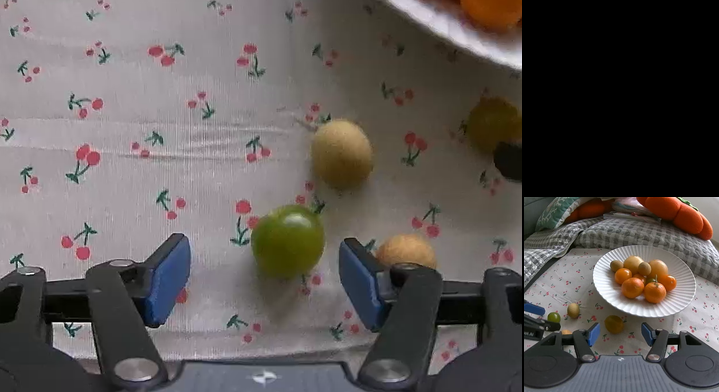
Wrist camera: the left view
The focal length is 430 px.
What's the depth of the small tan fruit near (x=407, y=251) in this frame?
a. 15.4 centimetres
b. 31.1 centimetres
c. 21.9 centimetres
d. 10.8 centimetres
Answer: a. 15.4 centimetres
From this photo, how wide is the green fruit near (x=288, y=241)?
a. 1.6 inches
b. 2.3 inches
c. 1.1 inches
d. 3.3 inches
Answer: c. 1.1 inches
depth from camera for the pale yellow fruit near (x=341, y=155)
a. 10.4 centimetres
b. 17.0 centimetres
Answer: b. 17.0 centimetres
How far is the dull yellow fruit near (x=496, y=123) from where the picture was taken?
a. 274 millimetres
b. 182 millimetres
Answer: b. 182 millimetres
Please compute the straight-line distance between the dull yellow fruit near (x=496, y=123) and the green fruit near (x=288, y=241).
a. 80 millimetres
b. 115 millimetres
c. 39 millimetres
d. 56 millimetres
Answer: b. 115 millimetres
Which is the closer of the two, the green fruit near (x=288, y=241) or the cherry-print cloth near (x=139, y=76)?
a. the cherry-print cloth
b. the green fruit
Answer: b. the green fruit
